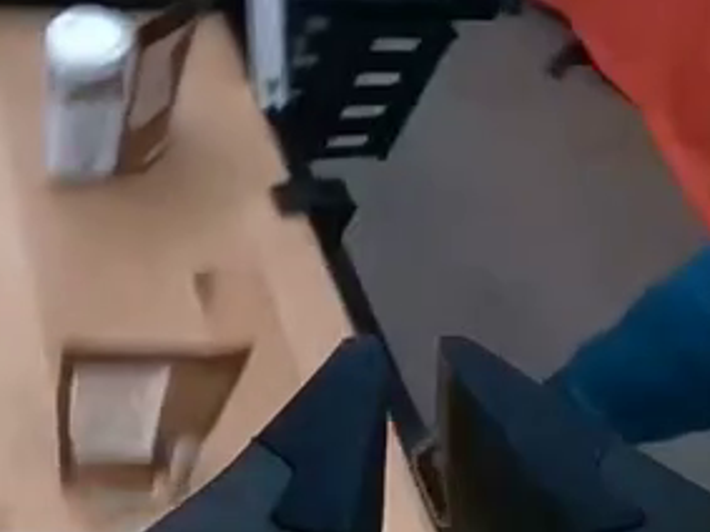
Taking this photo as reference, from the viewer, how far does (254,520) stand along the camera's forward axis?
2.43 inches

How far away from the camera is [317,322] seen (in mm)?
514

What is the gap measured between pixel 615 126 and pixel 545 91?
0.692 feet

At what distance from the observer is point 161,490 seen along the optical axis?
0.405m

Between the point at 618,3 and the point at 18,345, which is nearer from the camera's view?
the point at 18,345

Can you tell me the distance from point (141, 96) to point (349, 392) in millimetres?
425

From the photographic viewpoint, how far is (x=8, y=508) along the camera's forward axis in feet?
1.270

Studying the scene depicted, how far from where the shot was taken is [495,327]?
1626 mm

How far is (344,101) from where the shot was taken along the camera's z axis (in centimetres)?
78.3

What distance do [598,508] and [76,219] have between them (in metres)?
0.475

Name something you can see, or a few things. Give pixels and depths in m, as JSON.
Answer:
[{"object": "standing packet", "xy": [134, 410], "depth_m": 0.351}]

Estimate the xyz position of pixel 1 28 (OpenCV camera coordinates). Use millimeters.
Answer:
(-253, -170, 566)

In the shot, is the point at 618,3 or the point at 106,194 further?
the point at 618,3

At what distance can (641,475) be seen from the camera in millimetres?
69

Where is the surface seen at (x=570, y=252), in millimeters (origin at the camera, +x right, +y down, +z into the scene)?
(480, -32, 1836)

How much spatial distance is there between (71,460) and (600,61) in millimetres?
2197

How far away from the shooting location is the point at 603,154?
2.095m

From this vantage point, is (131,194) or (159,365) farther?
(131,194)
